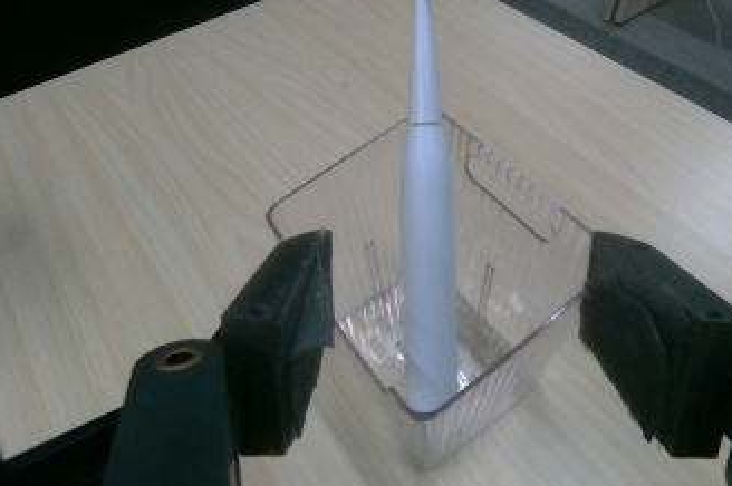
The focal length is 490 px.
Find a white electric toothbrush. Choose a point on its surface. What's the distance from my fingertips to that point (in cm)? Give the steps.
Where the fingertips would meet: at (452, 259), depth: about 11.2 cm
White electric toothbrush: at (427, 241), depth: about 20.7 cm
Forward = object depth - fingertip depth = 20.7 - 11.2 = 9.5 cm
Right of the fingertips: about -0.3 cm
Down from the fingertips: about -0.2 cm
Total distance = sqrt(forward^2 + right^2 + down^2) = sqrt(9.5^2 + (-0.3)^2 + (-0.2)^2) = 9.5 cm
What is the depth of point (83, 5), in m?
0.51
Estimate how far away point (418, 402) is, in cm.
21.7
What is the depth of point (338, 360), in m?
0.27
